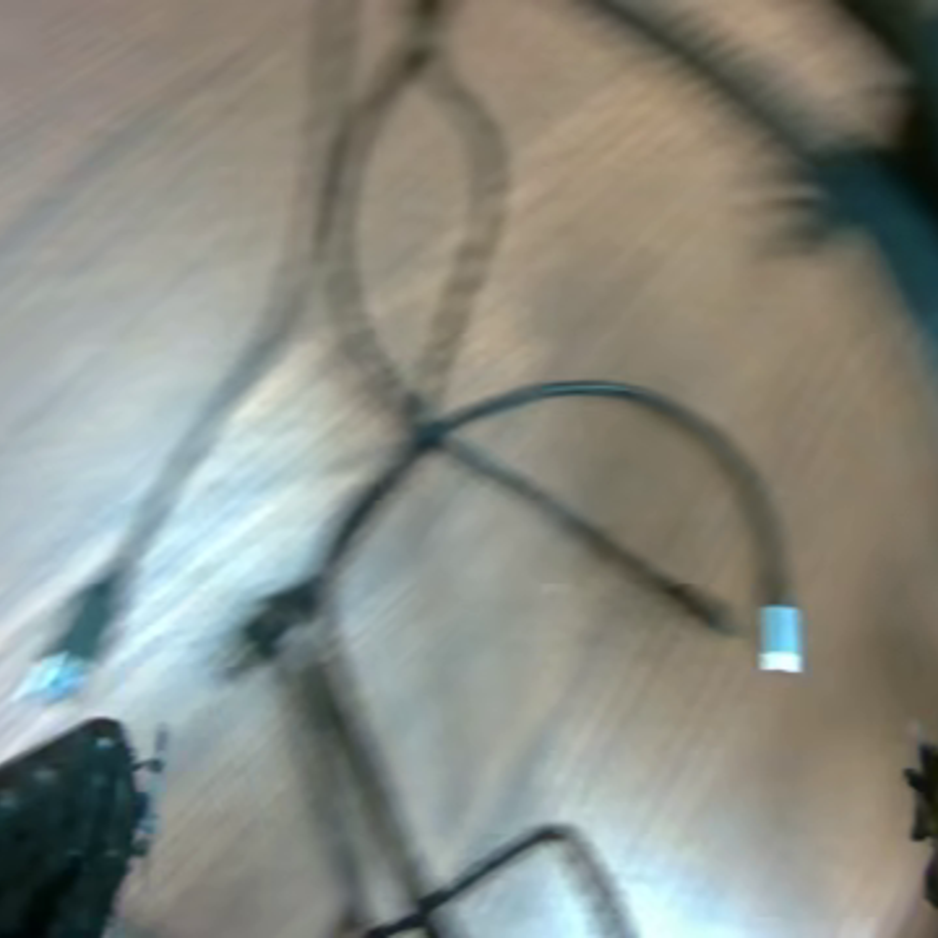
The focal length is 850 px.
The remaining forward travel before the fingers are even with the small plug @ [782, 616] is 24 cm.
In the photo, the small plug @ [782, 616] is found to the right of the gripper.
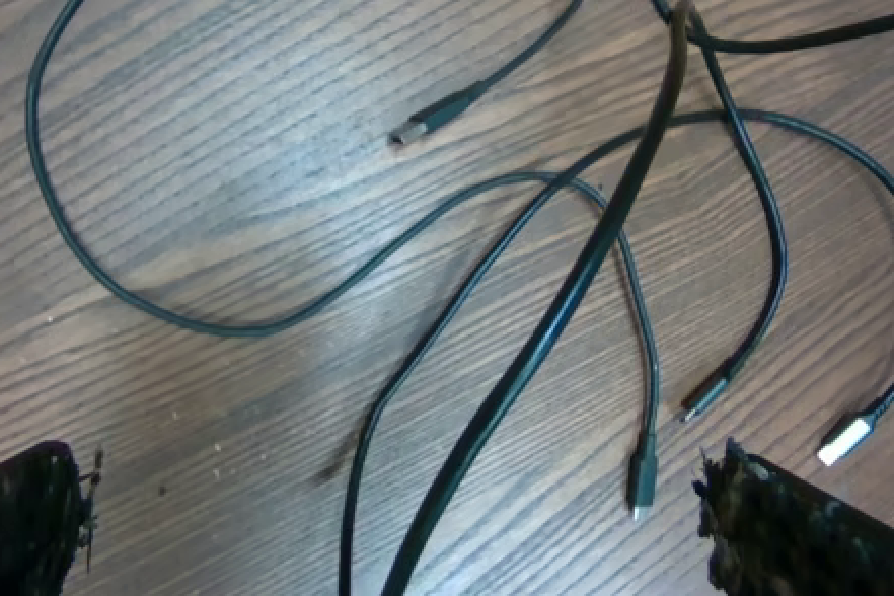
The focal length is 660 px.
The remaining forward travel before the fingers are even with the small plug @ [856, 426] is 19 cm.
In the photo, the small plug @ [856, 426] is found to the right of the gripper.
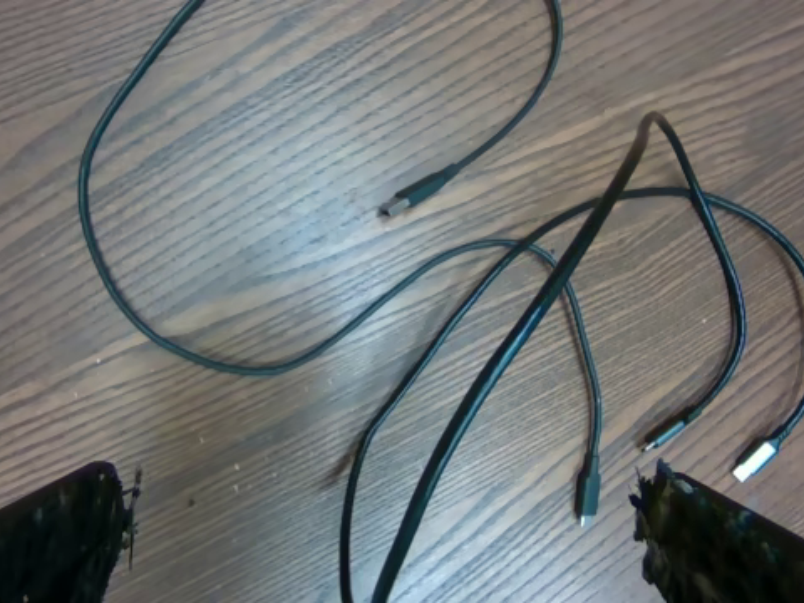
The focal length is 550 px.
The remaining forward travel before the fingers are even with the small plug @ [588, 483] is 16 cm.
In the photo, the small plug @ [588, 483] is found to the right of the gripper.
